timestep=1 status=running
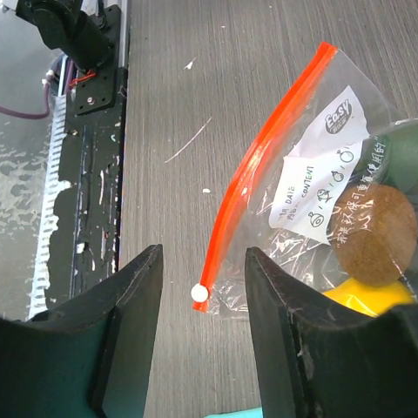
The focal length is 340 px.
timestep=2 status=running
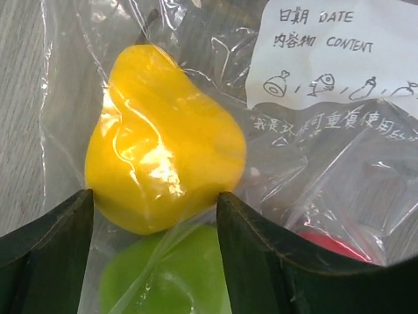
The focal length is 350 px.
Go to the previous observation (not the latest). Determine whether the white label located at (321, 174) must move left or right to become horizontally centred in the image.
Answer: left
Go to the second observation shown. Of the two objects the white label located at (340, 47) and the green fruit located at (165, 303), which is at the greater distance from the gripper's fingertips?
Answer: white label
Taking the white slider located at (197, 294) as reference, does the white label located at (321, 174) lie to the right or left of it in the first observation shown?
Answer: right
